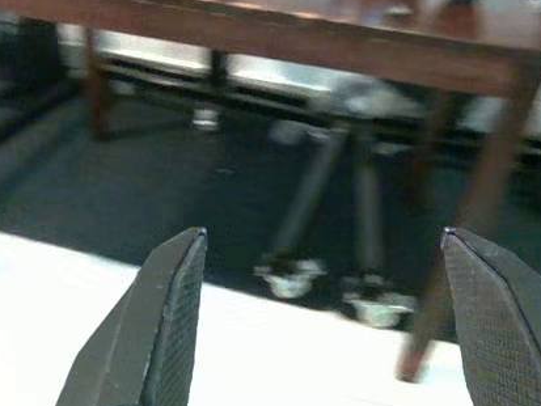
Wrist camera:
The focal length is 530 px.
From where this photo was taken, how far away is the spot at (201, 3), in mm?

675 millimetres.

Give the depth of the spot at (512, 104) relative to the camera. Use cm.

67.6 centimetres.

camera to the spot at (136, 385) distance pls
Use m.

0.070 metres.

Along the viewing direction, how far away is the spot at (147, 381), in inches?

2.8 inches.

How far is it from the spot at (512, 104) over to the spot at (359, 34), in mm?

217 millimetres.

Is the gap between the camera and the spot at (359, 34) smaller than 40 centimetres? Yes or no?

No.

